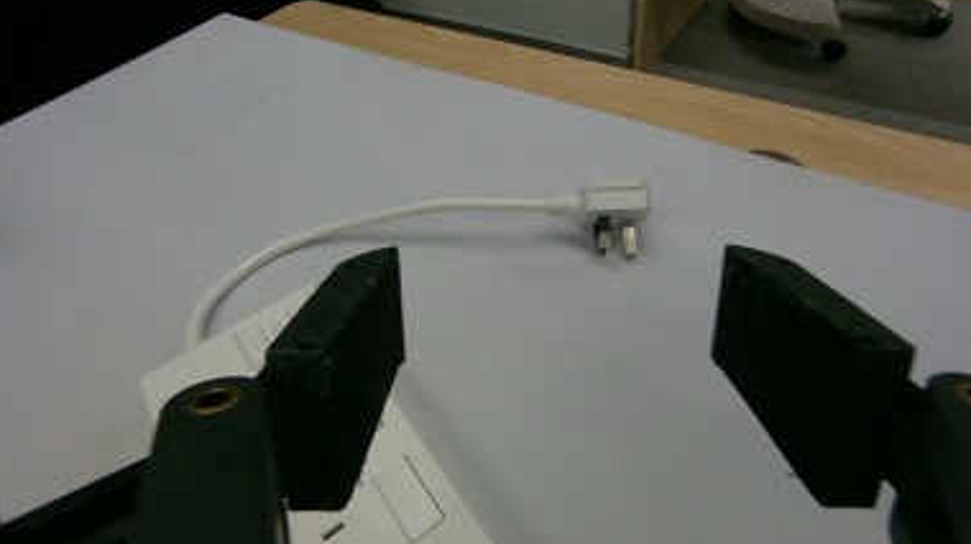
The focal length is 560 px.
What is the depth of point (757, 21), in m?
1.583
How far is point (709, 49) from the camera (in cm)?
158.5
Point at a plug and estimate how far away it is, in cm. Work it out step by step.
Position in the image: (614, 210)
Opposite edges: (581, 219), (642, 219)
Size in pixels = 642 - 581 = 61 px
Physical size ~ 3.2 cm
Depth = focal length * physical size / size in pixels = 560 * 3.2 / 61 = 29.4 cm
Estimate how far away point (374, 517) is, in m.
0.192
